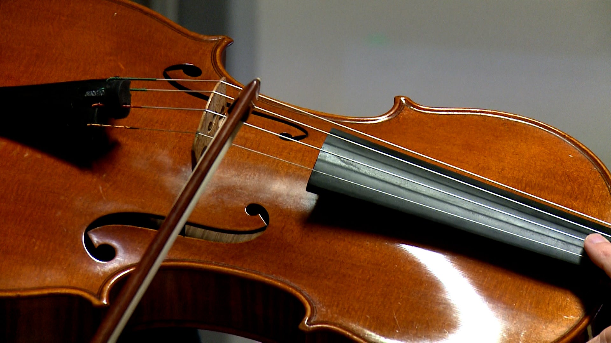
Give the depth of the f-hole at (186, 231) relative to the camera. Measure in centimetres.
Its depth is about 27.0 cm.
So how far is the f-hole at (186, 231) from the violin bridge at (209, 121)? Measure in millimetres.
Looks like 44 mm.
